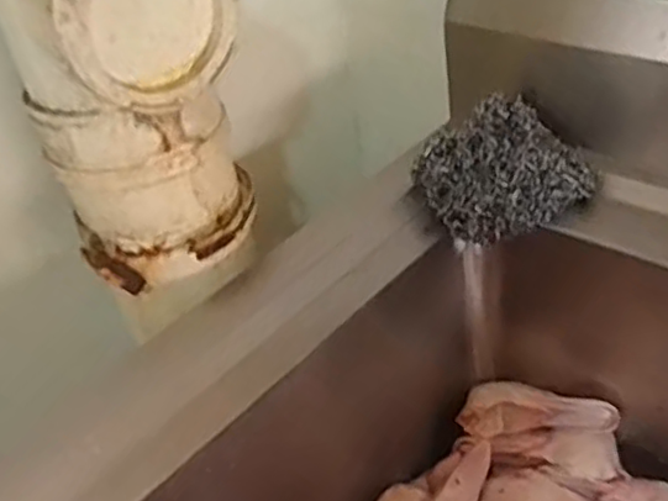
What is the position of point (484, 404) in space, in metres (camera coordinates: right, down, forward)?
(0.129, 0.130, 0.639)

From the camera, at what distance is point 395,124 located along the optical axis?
845 mm

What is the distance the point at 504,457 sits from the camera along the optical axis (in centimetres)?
63.3

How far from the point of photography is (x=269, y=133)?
780 mm

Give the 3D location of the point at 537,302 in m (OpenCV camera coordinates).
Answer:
(0.198, 0.051, 0.724)

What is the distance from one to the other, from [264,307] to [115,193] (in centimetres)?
11.7

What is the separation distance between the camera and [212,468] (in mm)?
447

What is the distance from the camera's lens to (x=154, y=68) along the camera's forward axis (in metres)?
0.472

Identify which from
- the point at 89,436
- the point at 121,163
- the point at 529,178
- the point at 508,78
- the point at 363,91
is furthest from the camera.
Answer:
the point at 363,91

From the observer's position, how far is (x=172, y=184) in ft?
1.711

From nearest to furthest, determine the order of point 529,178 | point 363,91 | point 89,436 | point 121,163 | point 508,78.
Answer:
point 89,436 < point 121,163 < point 529,178 < point 508,78 < point 363,91

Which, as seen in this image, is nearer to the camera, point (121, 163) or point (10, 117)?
point (121, 163)

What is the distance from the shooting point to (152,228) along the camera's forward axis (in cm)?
53.4

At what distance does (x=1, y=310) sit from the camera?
635mm

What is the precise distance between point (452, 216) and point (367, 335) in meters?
0.110

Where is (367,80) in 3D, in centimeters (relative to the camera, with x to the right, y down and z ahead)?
(4.0, -18.0, 83.4)

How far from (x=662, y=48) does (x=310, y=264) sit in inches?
13.31

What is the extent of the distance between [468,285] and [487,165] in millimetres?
111

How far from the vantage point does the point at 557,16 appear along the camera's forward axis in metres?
0.634

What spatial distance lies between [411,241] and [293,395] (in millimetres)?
154

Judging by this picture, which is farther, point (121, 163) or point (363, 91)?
point (363, 91)

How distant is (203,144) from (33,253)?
0.194 metres
